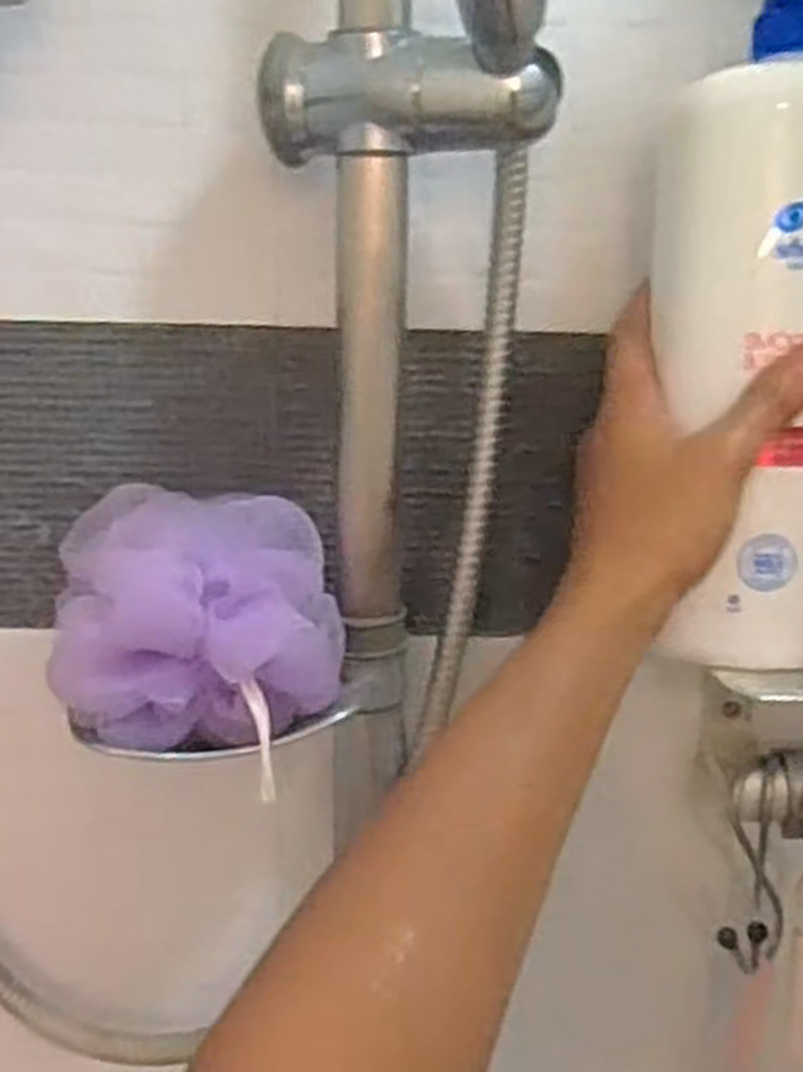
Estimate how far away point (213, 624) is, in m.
0.406
